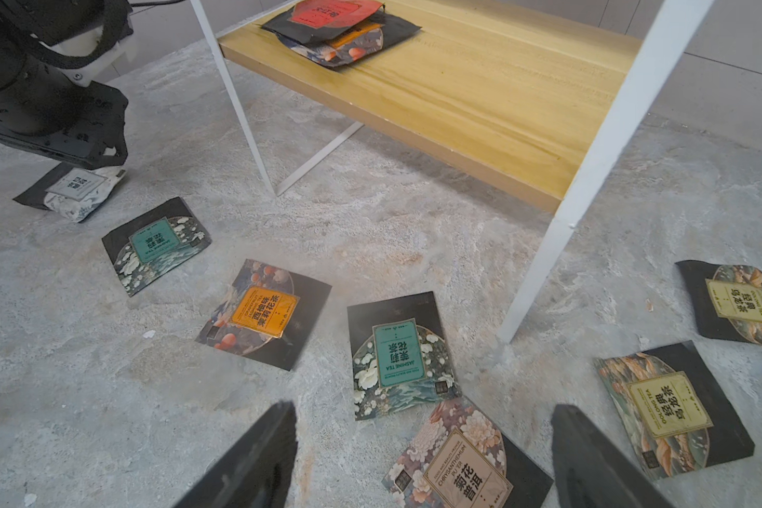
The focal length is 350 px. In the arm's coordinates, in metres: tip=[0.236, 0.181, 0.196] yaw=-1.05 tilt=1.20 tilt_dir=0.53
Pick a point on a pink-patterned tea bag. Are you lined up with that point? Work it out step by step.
Pink-patterned tea bag: at (456, 467)
Spot straight below the gripper: (424, 503)
Error right in the picture ≈ 0.023 m
Error up in the picture ≈ 0.019 m
Picture right, in the arm's axes = (cos(yaw), sin(yaw)) = (cos(-1.05), sin(-1.05)) = (0.498, -0.867)
Picture up, in the arm's axes = (-sin(yaw), cos(yaw)) = (0.867, 0.498)
Move = error right × picture right + error up × picture up = 0.023 × (0.498, -0.867) + 0.019 × (0.867, 0.498) = (0.028, -0.010) m
New position = tip + move = (0.236, 0.181) + (0.028, -0.010) = (0.264, 0.171) m
Length of the move = √(0.028² + (-0.010)²) = 0.030 m
Lined up (within 0.02 m)? 0.030 ≥ 0.02, so no
